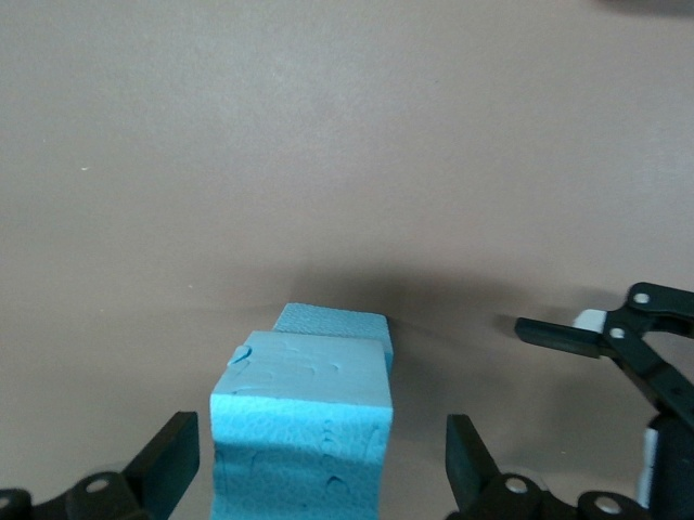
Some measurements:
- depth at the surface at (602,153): 235 mm
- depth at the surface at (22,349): 255 mm
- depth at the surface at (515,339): 256 mm
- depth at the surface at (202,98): 228 mm
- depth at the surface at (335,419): 134 mm
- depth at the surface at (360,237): 244 mm
